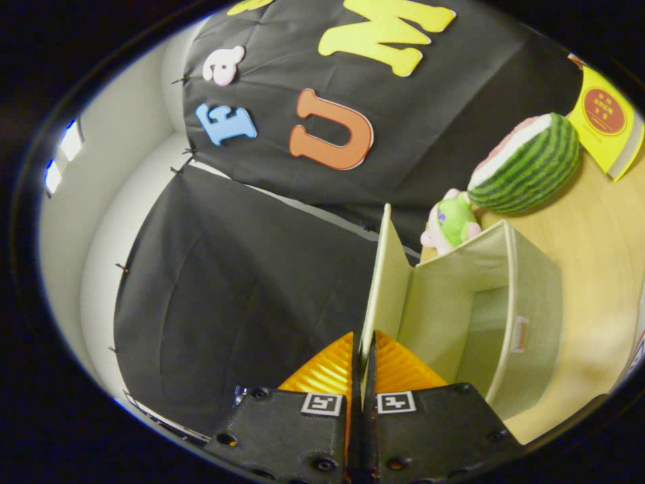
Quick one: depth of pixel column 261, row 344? approximately 761 millimeters
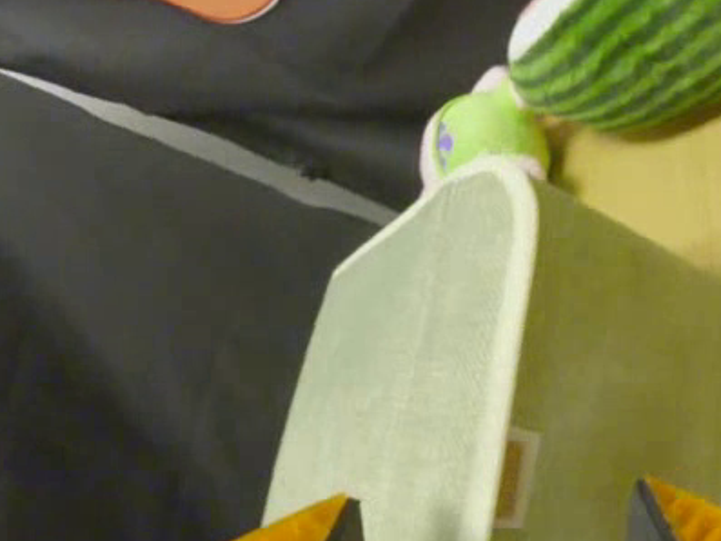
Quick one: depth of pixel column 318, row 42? approximately 738 millimeters
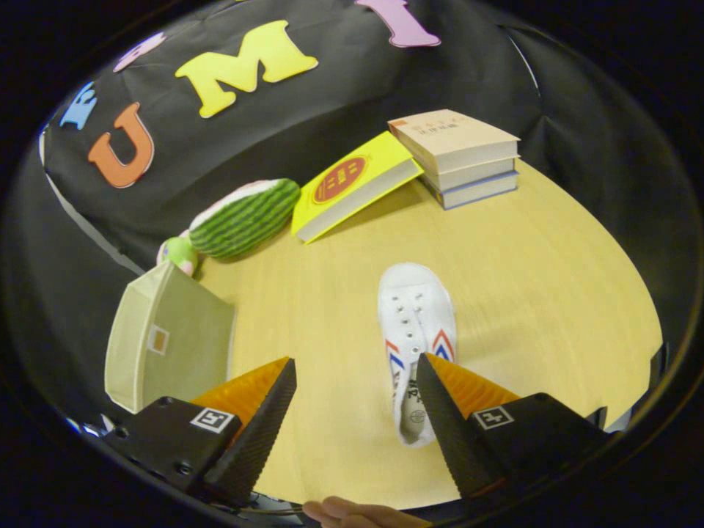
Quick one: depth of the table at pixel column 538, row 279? approximately 248 millimeters
